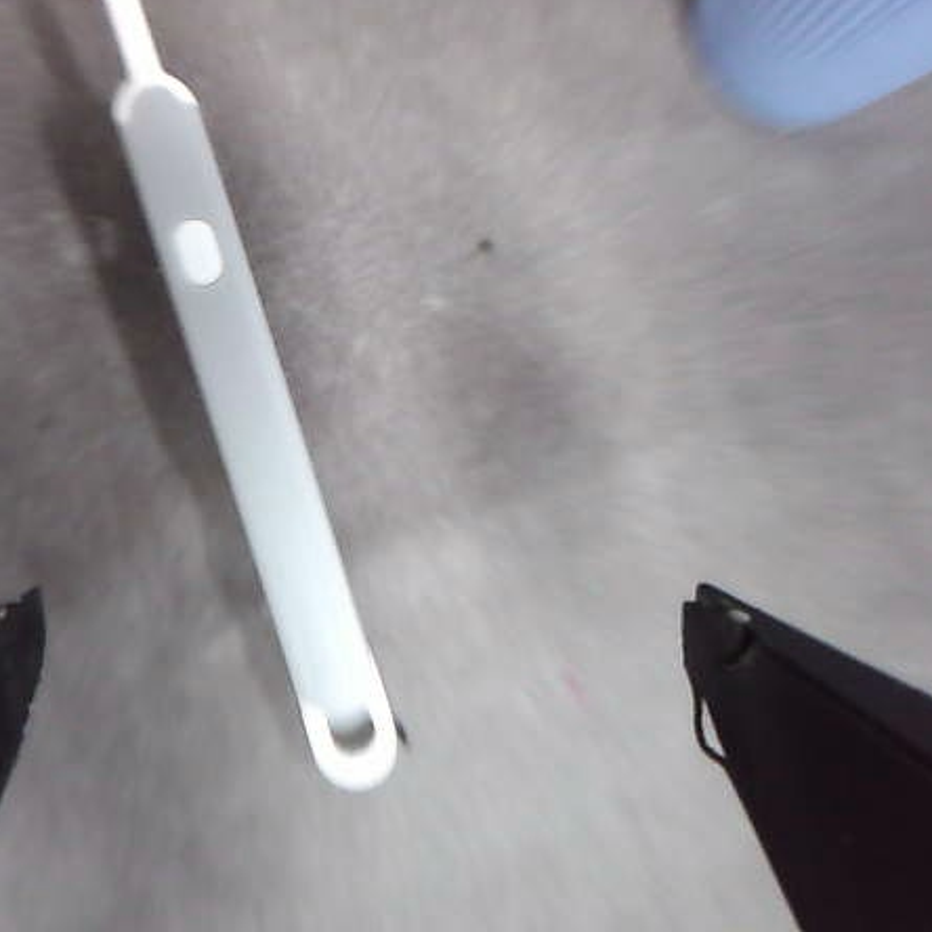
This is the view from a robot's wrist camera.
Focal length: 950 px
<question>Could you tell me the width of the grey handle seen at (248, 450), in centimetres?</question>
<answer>1.9 centimetres</answer>
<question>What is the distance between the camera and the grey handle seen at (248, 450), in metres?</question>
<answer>0.220 metres</answer>
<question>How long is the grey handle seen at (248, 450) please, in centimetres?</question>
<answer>17.1 centimetres</answer>
